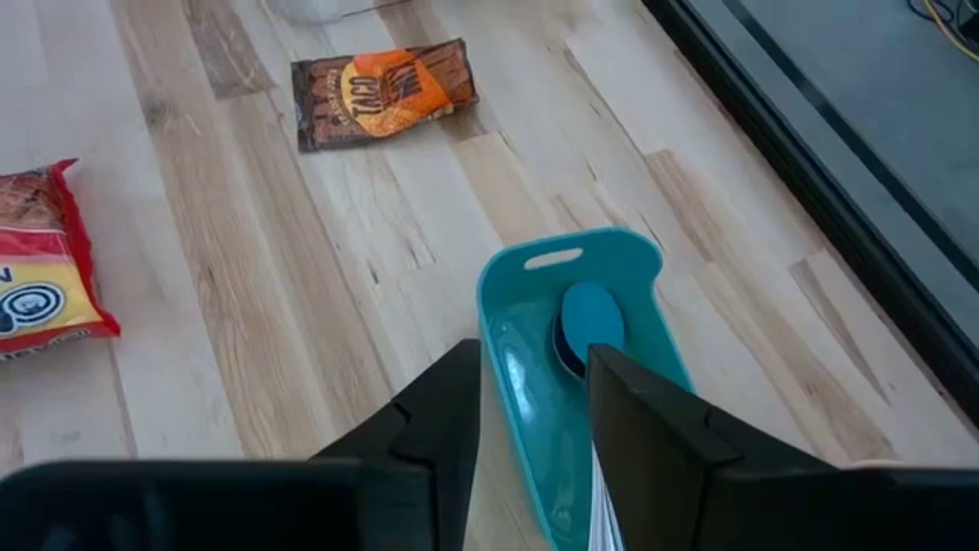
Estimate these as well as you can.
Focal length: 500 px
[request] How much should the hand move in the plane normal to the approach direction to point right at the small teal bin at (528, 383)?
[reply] In the gripper's frame, pointing the fingers straight at the small teal bin at (528, 383) calls for a shift of 0.011 m to the right and 0.099 m down.
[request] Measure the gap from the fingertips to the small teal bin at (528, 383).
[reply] The fingertips are 0.177 m from the small teal bin at (528, 383).
